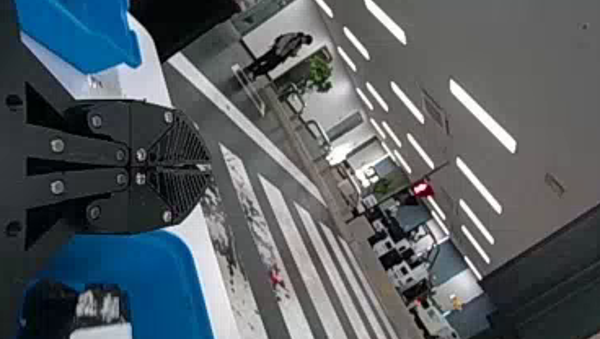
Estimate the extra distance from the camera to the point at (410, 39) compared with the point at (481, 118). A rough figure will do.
78 cm
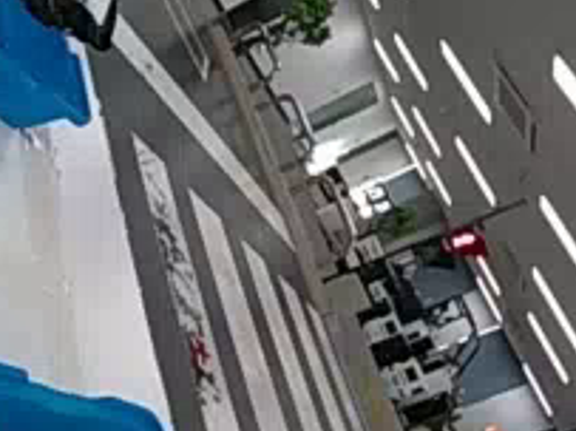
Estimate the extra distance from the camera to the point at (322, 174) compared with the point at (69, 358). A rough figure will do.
746 cm
